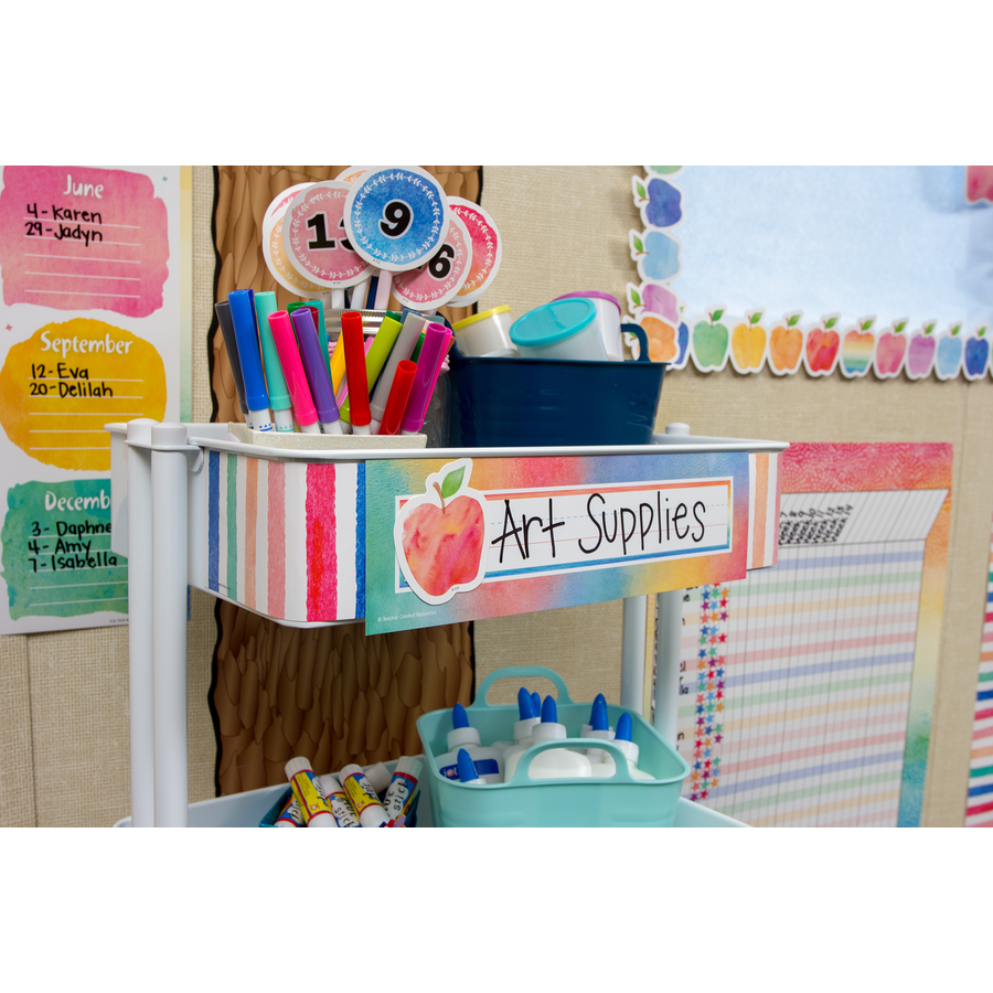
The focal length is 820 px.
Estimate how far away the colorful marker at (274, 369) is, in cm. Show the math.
Edges: (263, 291), (284, 431)
Real size across the line of sight ≈ 10.1 cm
Apparent size = sqrt((284 - 263)^2 + (431 - 291)^2) = 142 px
Depth = focal length * real size / apparent size = 820 * 10.1 / 142 = 58.3 cm
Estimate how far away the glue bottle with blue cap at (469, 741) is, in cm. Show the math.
Edges: (459, 703), (459, 781)
Real size across the line of sight ≈ 7.9 cm
Apparent size = 781 - 703 = 78 px
Depth = focal length * real size / apparent size = 820 * 7.9 / 78 = 83.1 cm
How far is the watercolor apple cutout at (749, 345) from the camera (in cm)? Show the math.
Edges: (748, 310), (748, 373)
Real size across the line of sight ≈ 8.7 cm
Apparent size = 373 - 310 = 63 px
Depth = focal length * real size / apparent size = 820 * 8.7 / 63 = 113.2 cm
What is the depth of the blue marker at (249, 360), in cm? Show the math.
Edges: (239, 289), (261, 431)
Real size across the line of sight ≈ 10.2 cm
Apparent size = sqrt((261 - 239)^2 + (431 - 289)^2) = 144 px
Depth = focal length * real size / apparent size = 820 * 10.2 / 144 = 58.1 cm
